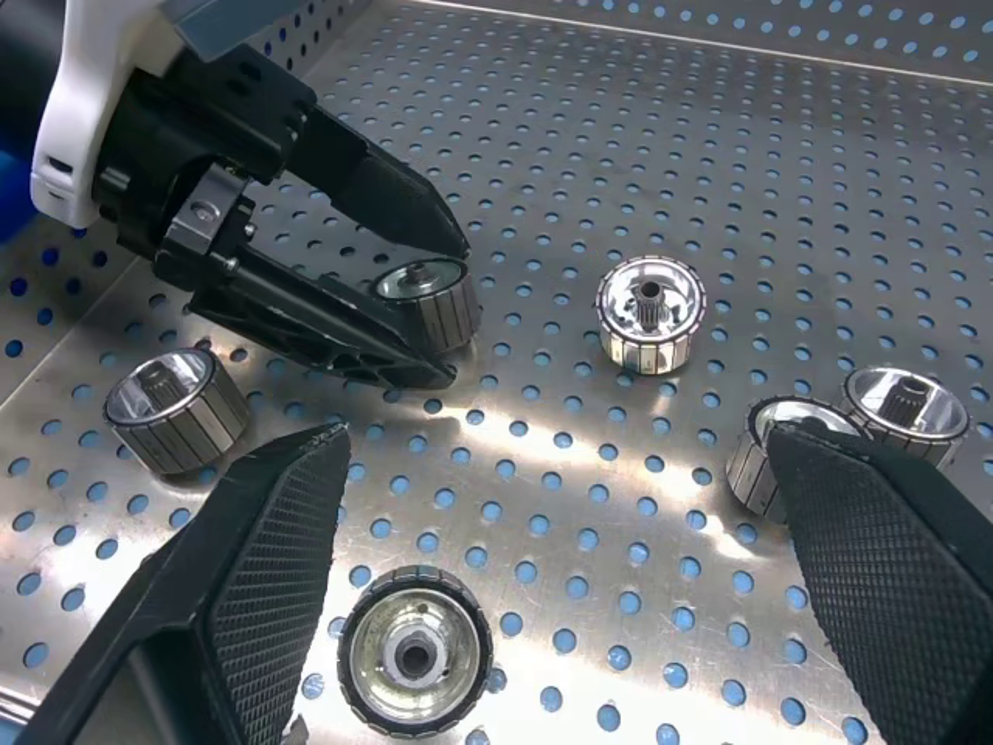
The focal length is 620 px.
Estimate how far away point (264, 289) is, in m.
0.165
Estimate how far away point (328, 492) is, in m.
0.094
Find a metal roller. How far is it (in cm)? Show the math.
Pixel: (177, 410)
Opposite edges: (144, 364), (212, 461)
Size in the image = √((212 - 144)² + (461 - 364)²) = 118 px
True size ≈ 3.7 cm
Distance = focal length · true size / size in the image = 620 · 3.7 / 118 = 19.4 cm
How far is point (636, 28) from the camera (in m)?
0.368
